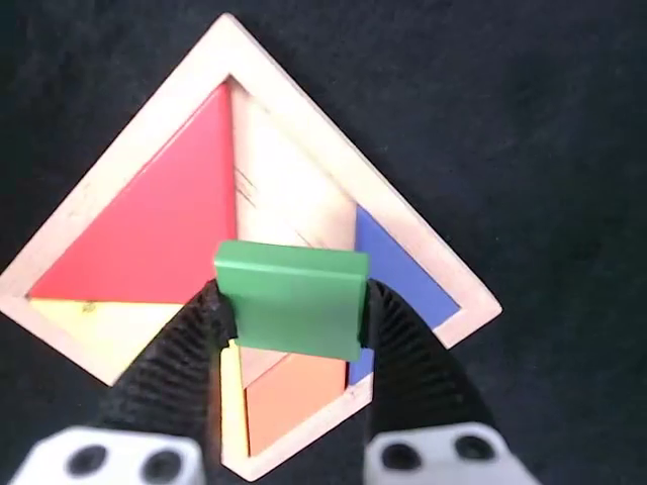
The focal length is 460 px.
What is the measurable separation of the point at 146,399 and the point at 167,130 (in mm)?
75

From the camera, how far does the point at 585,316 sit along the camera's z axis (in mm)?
160

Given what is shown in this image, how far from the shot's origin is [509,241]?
149 millimetres

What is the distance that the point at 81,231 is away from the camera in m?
0.142

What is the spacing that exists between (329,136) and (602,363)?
0.130 m

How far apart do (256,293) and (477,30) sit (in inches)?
3.61

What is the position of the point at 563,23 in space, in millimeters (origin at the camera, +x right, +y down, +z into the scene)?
(66, -57, 123)

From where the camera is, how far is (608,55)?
0.126 meters

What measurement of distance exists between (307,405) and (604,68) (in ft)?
0.476

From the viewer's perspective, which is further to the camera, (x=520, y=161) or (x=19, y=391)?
(x=19, y=391)

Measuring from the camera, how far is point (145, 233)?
0.142 metres

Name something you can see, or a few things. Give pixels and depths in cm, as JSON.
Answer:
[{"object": "red triangle", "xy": [152, 217], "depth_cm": 14.0}]

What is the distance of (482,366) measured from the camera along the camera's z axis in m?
0.169

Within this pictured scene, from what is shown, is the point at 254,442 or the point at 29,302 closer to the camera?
the point at 29,302

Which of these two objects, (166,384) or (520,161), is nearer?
(166,384)

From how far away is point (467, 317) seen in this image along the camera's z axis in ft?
0.510

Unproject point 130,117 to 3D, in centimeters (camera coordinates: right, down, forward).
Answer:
(-5.4, -3.4, 13.4)

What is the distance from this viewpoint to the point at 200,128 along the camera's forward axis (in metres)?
0.129
